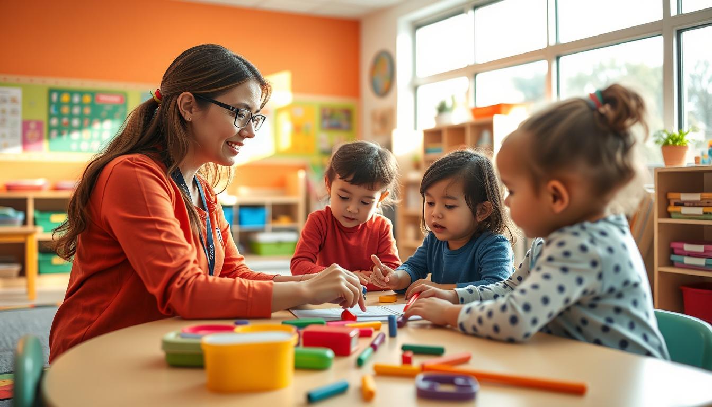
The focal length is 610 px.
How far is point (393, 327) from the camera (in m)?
1.007
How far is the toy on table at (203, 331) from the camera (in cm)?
92.2
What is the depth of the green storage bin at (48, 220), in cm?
514.8
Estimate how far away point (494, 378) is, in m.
0.748
